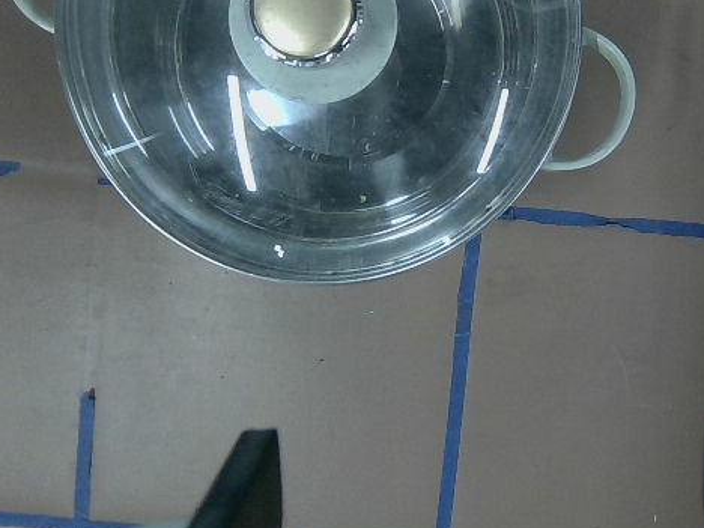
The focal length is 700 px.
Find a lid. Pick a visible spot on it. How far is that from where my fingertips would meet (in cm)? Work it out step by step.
Where the fingertips would meet: pixel (487, 439), depth ≈ 16.0 cm
Lid: pixel (405, 128), depth ≈ 41.1 cm
Ahead = object depth − fingertip depth = 41.1 − 16.0 = 25.1 cm
Right of the fingertips ≈ -3.0 cm
Down from the fingertips ≈ -9.3 cm
Straight-line distance = √(ahead² + right² + down²) = √(25.1² + (-3.0)² + (-9.3)²) = 26.9 cm
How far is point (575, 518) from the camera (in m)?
0.48
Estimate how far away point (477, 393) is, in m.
0.47
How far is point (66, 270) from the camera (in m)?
0.46
